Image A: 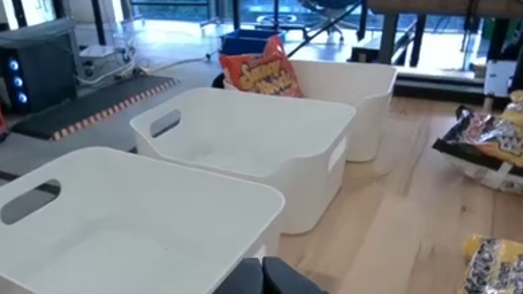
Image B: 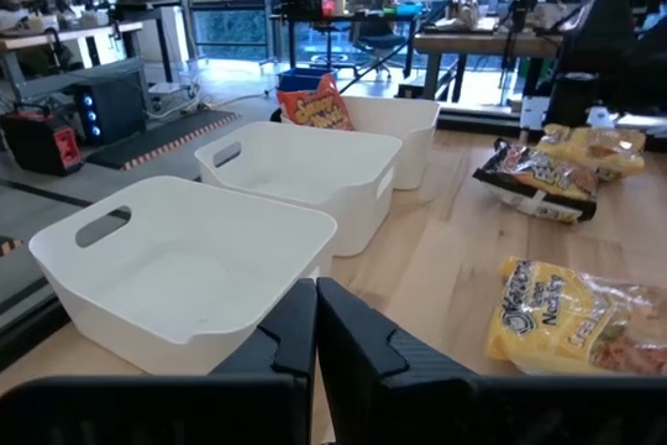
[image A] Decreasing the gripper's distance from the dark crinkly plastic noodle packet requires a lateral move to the right.
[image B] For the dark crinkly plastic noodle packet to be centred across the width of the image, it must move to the left.
